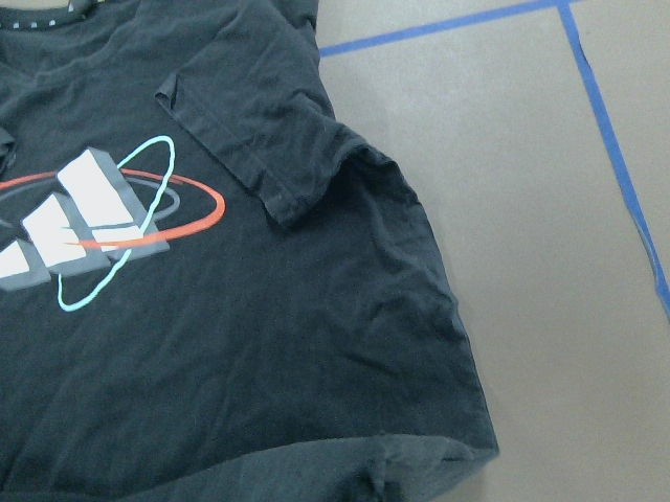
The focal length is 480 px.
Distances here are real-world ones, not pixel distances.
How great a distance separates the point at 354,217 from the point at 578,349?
18.9 centimetres

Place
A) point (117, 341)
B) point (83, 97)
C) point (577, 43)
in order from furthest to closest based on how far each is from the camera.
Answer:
point (83, 97) → point (577, 43) → point (117, 341)

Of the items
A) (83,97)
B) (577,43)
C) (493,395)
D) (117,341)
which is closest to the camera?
(493,395)

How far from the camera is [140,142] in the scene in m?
0.426

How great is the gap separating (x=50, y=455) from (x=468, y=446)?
0.306 metres

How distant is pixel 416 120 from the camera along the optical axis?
0.405 m

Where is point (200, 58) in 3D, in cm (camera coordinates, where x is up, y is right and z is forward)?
(17.5, -12.4, 44.1)

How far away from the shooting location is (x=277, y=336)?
36.8 centimetres

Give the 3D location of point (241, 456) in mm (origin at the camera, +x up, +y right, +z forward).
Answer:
(-141, -65, 329)

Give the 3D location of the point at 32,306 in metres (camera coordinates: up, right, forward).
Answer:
(-0.047, -0.249, 0.397)

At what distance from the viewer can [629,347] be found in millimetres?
335

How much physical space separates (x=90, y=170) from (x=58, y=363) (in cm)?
16.5

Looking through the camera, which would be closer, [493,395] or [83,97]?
[493,395]

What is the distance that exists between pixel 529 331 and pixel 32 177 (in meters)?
0.434

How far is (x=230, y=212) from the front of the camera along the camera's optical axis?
15.80 inches

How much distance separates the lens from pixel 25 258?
41.0 cm

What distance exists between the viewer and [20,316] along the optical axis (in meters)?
0.396

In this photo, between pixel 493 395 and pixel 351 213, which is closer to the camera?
pixel 493 395

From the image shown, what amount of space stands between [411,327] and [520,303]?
3.20 inches

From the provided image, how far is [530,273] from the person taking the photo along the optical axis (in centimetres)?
35.8

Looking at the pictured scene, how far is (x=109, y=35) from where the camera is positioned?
463 mm

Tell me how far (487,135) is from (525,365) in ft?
0.598
